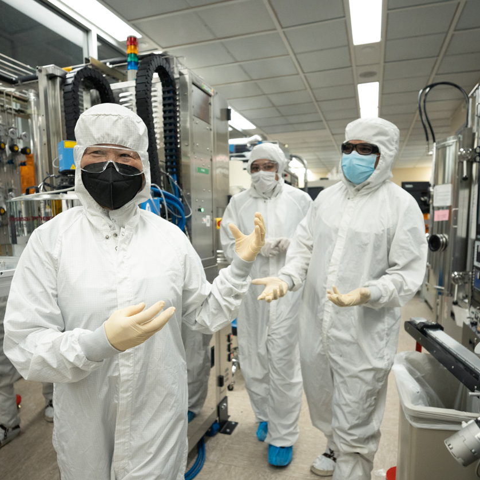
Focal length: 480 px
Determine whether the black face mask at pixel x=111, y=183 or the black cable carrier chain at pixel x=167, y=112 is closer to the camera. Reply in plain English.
The black face mask, by the look of it.
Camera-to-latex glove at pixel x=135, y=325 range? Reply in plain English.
I'd estimate 1.09 meters.
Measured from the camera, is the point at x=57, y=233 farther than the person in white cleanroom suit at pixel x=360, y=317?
no
